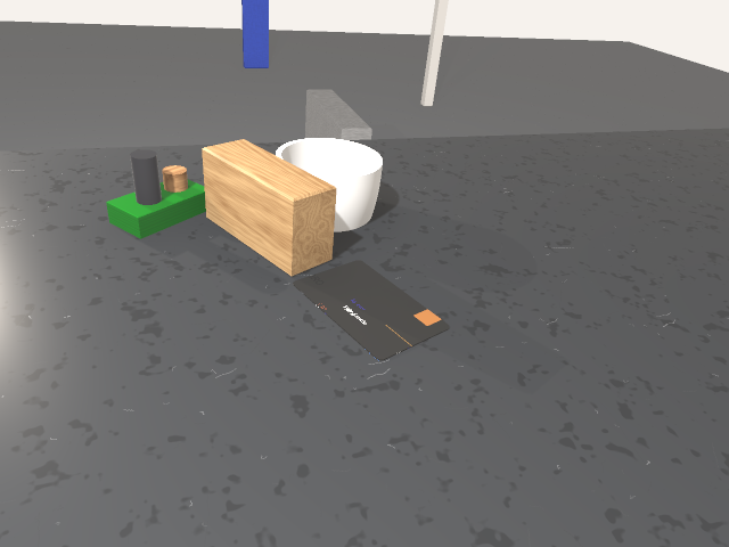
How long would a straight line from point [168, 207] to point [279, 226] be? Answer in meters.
0.094

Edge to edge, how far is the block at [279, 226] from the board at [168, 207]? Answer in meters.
0.009

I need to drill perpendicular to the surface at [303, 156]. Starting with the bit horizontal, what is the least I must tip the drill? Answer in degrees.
2

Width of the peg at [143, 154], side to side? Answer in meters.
0.017

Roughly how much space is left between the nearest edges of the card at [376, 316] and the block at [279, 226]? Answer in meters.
0.005

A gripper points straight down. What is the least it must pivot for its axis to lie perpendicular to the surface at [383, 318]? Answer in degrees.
0

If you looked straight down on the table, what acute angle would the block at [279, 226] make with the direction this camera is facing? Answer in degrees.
48

